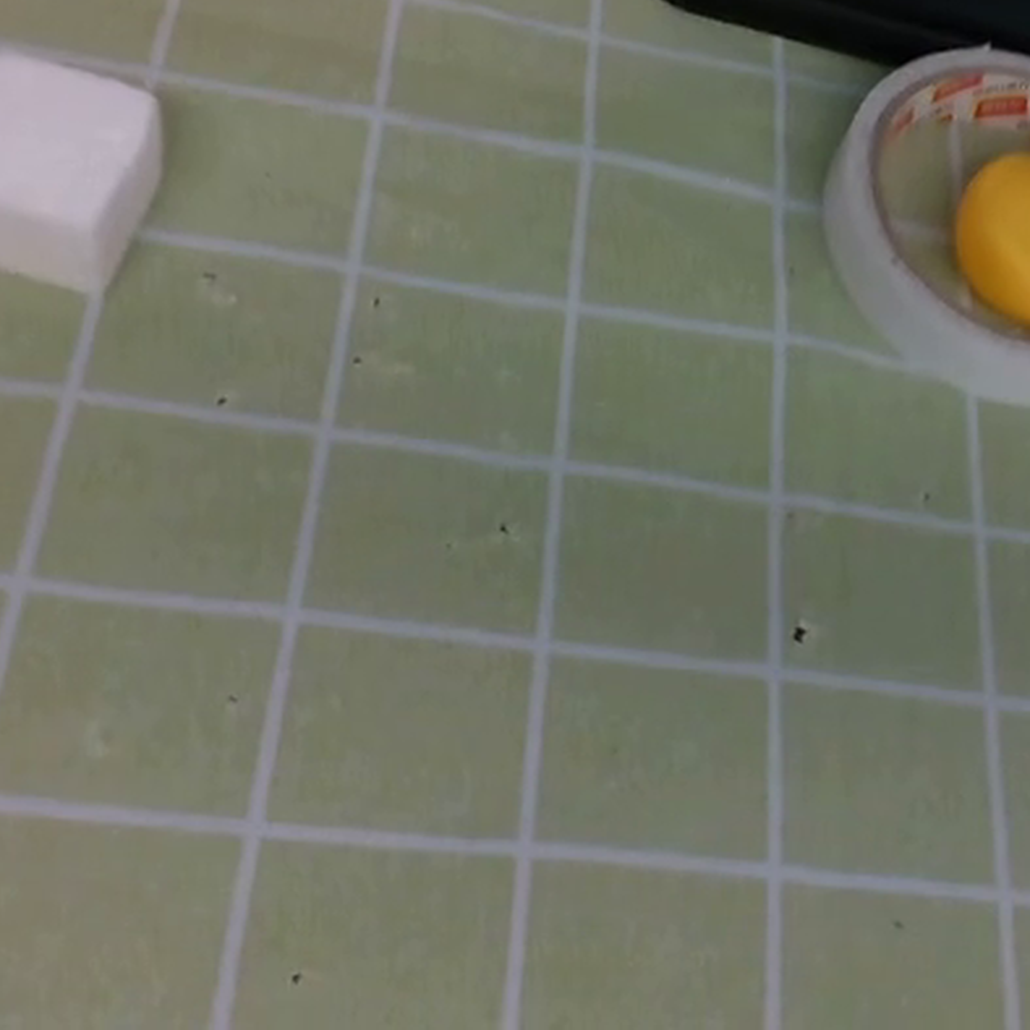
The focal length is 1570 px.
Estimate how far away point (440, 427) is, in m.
0.35
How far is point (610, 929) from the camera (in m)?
0.30
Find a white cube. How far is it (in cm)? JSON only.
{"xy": [43, 168], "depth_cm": 32.2}
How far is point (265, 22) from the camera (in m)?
0.39
